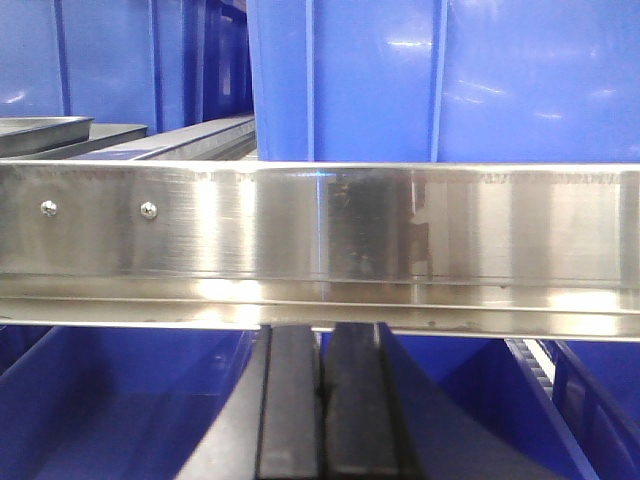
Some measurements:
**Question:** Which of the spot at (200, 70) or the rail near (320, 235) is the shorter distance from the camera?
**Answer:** the rail near (320, 235)

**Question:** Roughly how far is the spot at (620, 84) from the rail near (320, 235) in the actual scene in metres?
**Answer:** ~0.173 metres

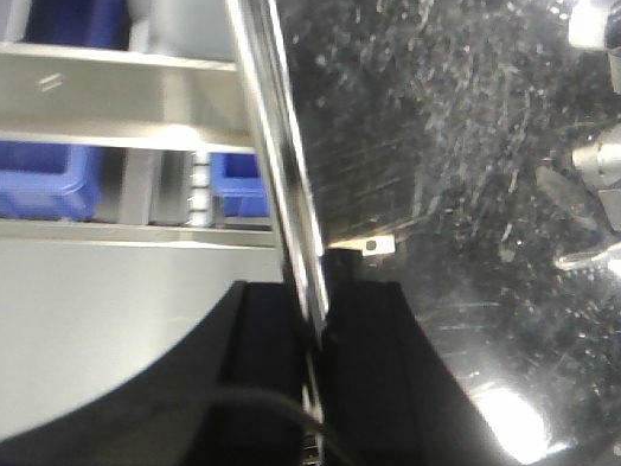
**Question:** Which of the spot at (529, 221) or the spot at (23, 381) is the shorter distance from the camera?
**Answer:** the spot at (529, 221)

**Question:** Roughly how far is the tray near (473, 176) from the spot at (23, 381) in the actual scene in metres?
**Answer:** ~1.013 metres

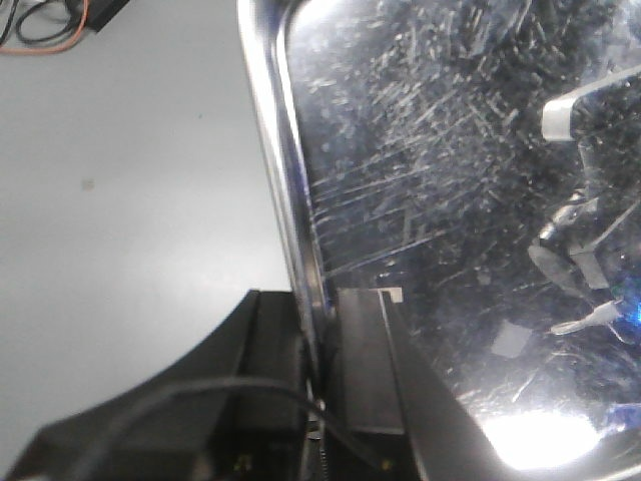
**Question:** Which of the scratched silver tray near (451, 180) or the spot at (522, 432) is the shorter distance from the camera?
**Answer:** the scratched silver tray near (451, 180)

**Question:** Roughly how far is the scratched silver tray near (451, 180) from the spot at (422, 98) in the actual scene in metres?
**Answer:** ~0.024 metres

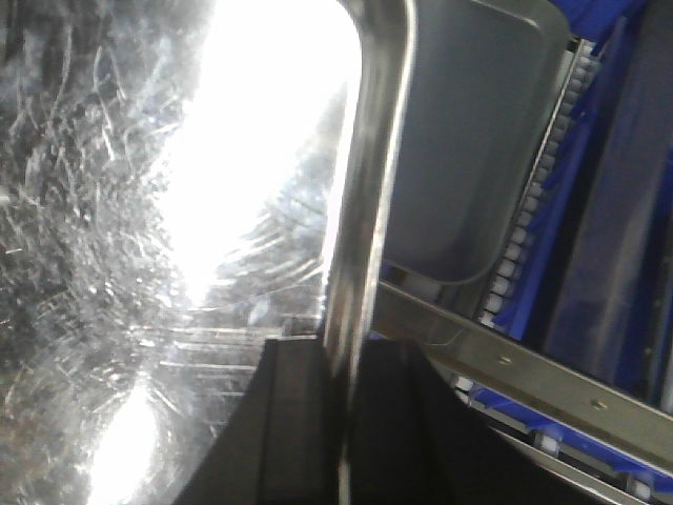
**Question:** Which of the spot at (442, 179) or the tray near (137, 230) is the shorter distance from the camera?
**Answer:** the tray near (137, 230)

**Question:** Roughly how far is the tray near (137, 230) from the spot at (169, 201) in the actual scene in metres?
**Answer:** ~0.014 metres

